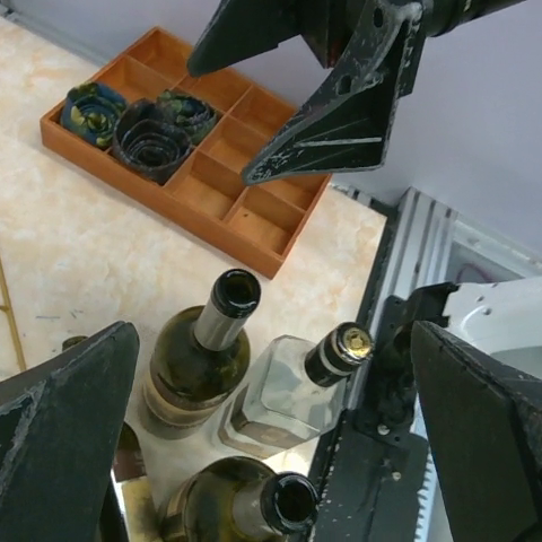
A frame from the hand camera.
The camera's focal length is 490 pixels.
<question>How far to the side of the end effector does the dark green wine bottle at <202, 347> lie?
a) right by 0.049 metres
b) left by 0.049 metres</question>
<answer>b</answer>
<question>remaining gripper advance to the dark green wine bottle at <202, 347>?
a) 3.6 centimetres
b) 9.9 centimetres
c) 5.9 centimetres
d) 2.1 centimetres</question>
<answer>b</answer>
